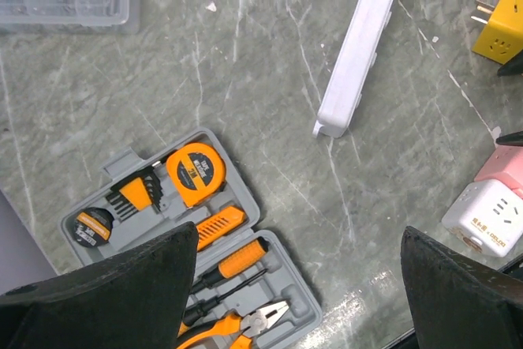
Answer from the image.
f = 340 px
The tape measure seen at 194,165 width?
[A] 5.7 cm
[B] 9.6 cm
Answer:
[A]
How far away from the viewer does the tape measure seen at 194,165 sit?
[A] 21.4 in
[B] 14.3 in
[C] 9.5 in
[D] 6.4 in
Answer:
[B]
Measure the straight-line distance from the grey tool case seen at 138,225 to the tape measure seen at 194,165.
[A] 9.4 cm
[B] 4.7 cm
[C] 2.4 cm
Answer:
[A]
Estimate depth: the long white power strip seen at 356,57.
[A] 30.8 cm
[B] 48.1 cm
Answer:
[A]
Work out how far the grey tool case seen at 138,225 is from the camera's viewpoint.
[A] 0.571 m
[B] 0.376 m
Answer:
[B]
